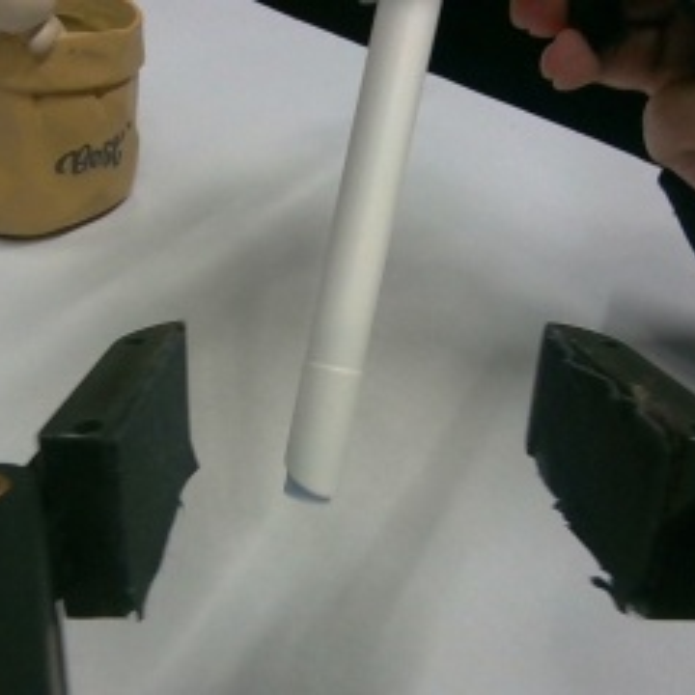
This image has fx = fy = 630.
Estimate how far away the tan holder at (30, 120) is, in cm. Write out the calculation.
True size: about 6.9 cm
Opposite edges: (28, 47), (28, 236)
Size in the image = 236 - 47 = 189 px
Distance from the camera = focal length * true size / size in the image = 630 * 6.9 / 189 = 23.0 cm
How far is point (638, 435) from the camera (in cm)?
7.6
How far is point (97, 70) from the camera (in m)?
0.223
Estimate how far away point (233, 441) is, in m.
0.200
